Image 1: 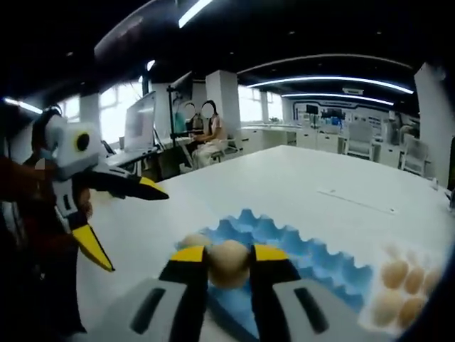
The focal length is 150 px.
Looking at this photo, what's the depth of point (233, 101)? 13.5 ft
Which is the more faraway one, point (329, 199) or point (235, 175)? point (235, 175)
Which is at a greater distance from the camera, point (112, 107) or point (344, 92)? point (344, 92)
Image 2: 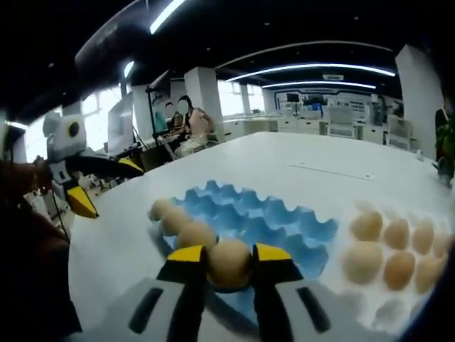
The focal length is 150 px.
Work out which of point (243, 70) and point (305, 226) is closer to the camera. point (305, 226)
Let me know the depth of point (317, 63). 9.6 ft
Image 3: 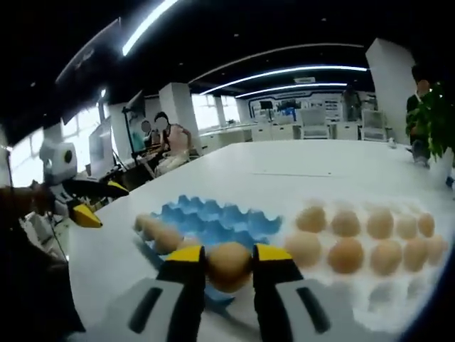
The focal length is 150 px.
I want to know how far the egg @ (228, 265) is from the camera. 0.3 ft
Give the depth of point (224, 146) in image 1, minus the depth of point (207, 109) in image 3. -11.4 ft
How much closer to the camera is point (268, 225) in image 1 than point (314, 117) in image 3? 5.8 ft
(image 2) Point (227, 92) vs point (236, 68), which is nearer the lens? point (236, 68)
